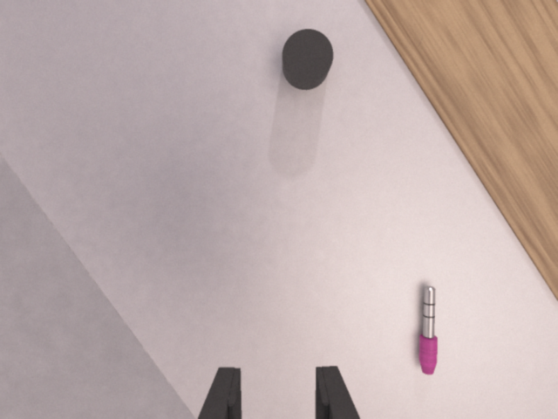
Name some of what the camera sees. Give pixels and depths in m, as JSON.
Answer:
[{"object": "plug", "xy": [428, 333], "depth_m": 0.227}, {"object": "cap", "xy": [307, 58], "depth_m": 0.202}]

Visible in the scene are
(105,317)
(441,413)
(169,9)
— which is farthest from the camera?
(105,317)

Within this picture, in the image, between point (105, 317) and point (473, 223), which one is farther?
point (105, 317)

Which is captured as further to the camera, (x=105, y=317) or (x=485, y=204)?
(x=105, y=317)

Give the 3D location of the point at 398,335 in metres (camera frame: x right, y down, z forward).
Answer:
(0.072, 0.076, 0.236)

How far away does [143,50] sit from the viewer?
8.74 inches

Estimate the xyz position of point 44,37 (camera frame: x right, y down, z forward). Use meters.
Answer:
(-0.133, -0.097, 0.222)

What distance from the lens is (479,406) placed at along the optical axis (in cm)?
23.9

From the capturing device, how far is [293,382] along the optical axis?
239 millimetres

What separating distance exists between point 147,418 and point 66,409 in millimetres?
234

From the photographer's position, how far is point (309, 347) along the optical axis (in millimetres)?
237

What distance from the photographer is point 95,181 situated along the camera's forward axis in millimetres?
229

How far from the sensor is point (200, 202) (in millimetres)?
230

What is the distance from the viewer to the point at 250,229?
231 millimetres

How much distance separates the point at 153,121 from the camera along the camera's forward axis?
22.6cm

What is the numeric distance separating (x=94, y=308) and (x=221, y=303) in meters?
1.01

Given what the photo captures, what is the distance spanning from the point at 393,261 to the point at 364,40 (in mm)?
127

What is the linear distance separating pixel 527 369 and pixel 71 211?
11.36 inches
